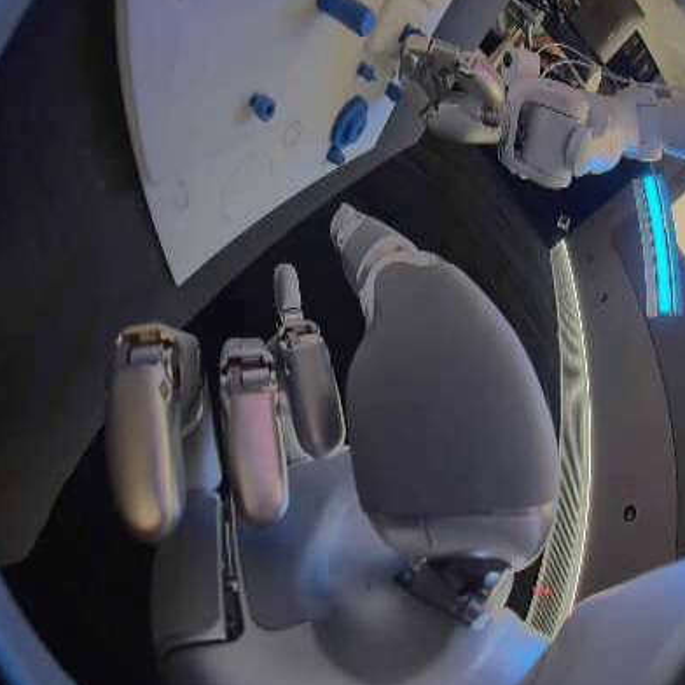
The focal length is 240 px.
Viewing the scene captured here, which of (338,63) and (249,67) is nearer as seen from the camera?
(249,67)

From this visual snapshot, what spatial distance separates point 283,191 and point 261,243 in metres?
0.08

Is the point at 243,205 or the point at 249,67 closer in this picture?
the point at 249,67

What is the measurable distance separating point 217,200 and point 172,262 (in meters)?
0.06

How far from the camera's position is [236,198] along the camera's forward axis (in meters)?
0.19

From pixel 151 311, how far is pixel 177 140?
15.5 centimetres

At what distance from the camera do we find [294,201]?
306 millimetres

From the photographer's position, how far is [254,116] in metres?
0.13

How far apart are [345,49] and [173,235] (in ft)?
0.64

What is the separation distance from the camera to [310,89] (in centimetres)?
15.5

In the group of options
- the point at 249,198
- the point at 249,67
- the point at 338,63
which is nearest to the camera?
the point at 249,67

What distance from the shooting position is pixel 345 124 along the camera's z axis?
231mm

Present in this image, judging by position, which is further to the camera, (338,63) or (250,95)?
(338,63)

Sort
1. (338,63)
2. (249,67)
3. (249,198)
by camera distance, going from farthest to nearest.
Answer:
1. (249,198)
2. (338,63)
3. (249,67)

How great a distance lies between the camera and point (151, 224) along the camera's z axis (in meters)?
0.13

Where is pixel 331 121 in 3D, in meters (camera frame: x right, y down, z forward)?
(-0.014, -0.200, 0.220)

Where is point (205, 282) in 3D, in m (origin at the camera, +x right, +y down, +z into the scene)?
(-0.163, -0.054, 0.249)

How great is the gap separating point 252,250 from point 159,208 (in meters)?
0.18

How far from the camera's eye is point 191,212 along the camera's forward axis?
153 millimetres

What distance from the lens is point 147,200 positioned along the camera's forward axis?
4.43 inches

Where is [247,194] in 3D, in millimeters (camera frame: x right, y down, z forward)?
(-93, -112, 199)

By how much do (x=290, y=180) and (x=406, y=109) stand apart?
1.078 ft

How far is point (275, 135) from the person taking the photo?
16.9 cm
